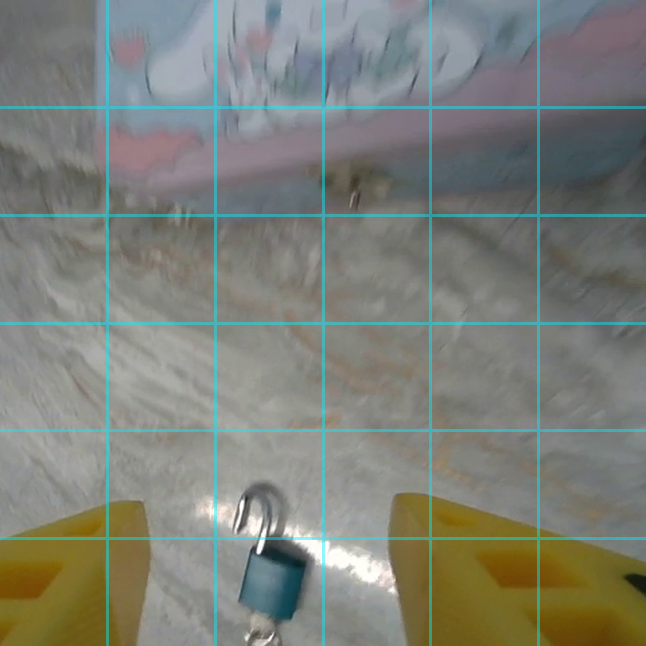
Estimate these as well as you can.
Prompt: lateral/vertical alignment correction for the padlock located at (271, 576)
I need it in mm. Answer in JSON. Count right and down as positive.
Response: {"right_mm": 3, "down_mm": 119}

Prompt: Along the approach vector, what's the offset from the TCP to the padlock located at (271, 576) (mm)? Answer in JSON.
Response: {"estimate_mm": 85}

